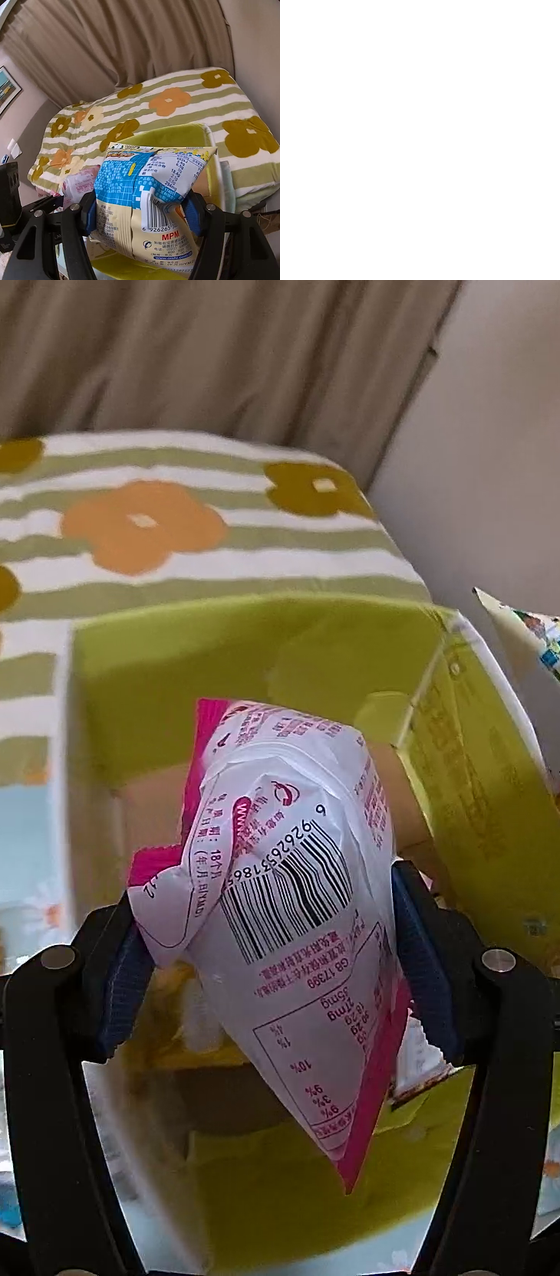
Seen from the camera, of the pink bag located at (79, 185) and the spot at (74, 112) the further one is the spot at (74, 112).
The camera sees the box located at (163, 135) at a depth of 0.307 metres.
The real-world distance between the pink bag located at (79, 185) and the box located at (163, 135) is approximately 0.213 metres.
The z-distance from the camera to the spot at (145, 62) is 1.155 metres.
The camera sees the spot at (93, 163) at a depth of 0.783 metres.
